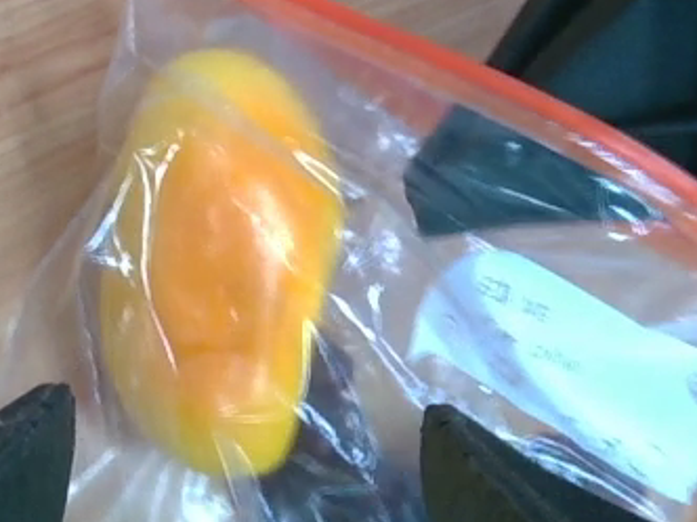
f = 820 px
Question: How far does the zip strip lie from the point of view of this shot?
Answer: 7.7 inches.

Question: Is the zip strip sitting left or right of the fingertips?
Answer: Right.

Question: Euclidean distance, fingertips → the yellow fruit seen at (227, 204)?
Answer: 3.1 inches.

Question: Let me know the depth of the bag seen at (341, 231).
Answer: 8.5 inches.

Question: left/right distance from the fingertips to the bag
Answer: 0.9 inches to the right.

